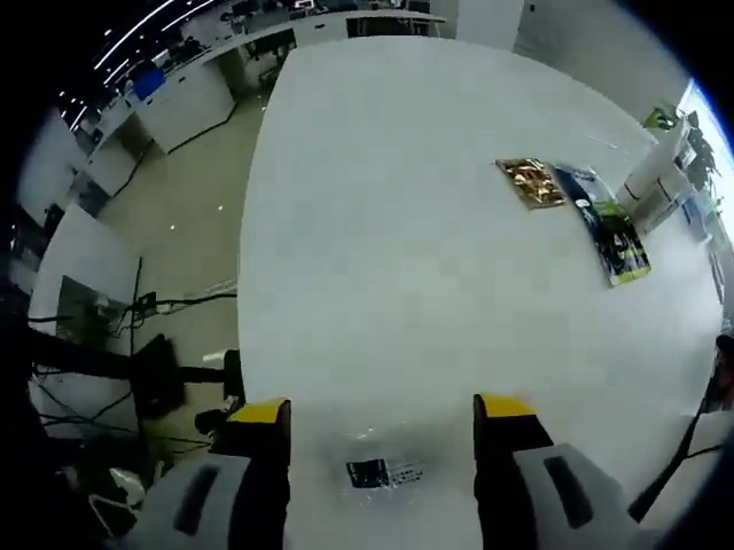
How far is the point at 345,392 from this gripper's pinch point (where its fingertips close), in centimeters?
2.1

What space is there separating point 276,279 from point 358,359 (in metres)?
0.08

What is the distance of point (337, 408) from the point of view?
130mm

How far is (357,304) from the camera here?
15.1 centimetres

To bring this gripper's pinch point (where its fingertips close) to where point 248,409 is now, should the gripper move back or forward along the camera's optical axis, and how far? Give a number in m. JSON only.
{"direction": "back", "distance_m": 0.037}

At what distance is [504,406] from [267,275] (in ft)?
0.54

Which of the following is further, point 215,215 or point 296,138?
point 215,215

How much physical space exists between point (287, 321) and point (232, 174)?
1.55 m

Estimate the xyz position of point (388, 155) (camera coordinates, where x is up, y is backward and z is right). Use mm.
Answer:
(123, -196, 9)

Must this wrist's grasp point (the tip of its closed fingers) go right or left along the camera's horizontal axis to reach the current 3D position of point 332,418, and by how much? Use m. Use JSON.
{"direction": "left", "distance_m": 0.025}

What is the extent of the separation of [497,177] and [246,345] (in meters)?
0.25

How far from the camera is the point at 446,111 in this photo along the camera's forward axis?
22.6cm

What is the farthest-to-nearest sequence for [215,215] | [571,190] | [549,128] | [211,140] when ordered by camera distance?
[211,140] > [215,215] > [549,128] > [571,190]

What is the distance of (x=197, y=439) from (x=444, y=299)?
130.9 centimetres

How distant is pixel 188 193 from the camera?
118.4 centimetres

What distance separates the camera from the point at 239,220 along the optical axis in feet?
3.52

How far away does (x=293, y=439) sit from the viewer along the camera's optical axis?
123mm

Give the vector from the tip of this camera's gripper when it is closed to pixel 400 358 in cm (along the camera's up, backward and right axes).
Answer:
(1.1, -1.5, 1.6)

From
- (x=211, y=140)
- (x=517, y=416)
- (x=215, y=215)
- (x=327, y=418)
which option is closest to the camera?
(x=517, y=416)

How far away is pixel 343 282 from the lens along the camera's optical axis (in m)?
0.16

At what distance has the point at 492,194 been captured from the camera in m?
0.18

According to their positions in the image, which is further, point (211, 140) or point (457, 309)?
point (211, 140)

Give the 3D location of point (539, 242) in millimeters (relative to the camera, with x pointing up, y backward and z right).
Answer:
(40, -163, 132)

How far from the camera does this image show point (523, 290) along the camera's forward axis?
5.94 inches

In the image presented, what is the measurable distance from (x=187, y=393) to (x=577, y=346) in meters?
1.38

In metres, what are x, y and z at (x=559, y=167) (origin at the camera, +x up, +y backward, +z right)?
(0.142, -0.194, 0.209)

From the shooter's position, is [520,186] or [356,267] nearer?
[356,267]
